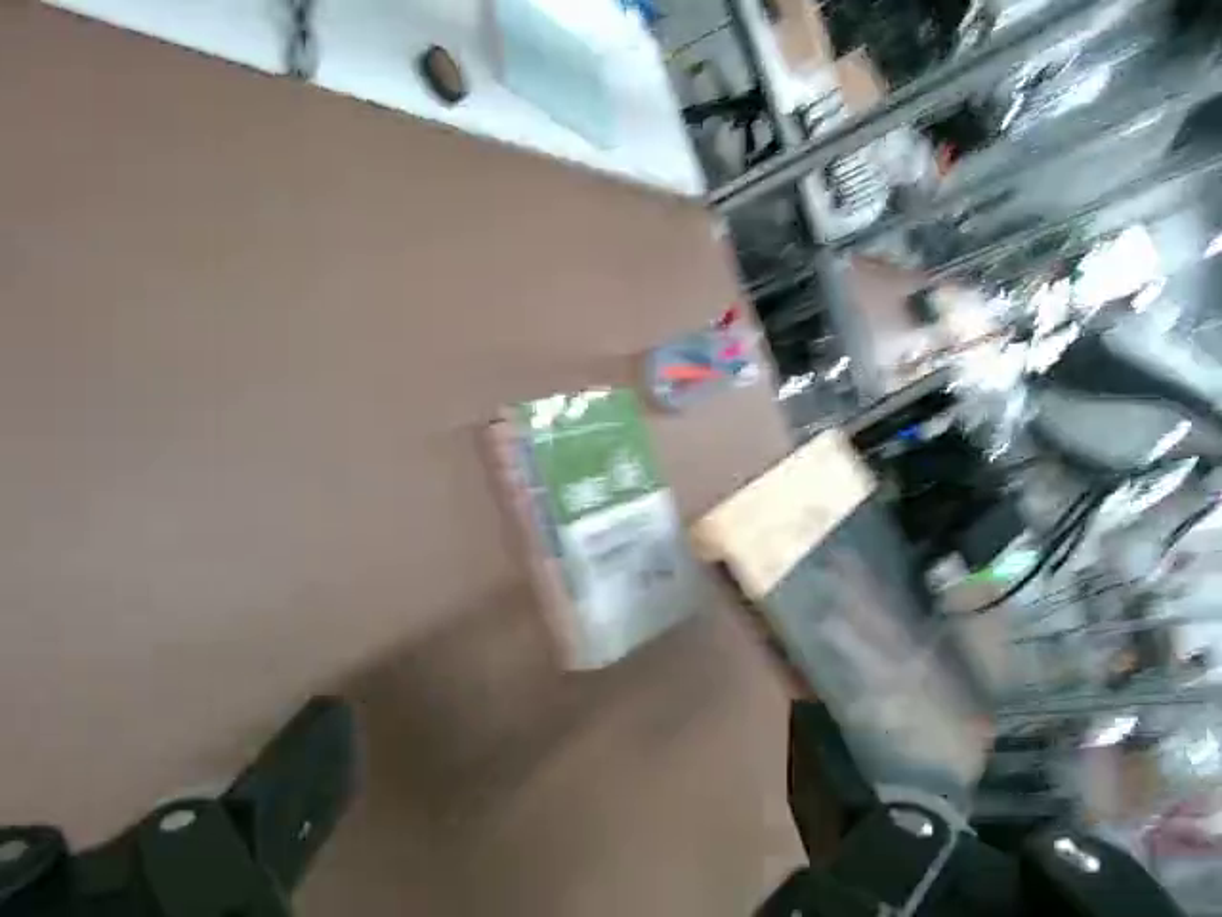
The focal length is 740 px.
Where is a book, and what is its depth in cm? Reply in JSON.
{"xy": [613, 568], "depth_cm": 66.3}
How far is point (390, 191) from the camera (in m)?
0.63
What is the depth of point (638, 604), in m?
0.68
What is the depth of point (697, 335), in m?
0.89
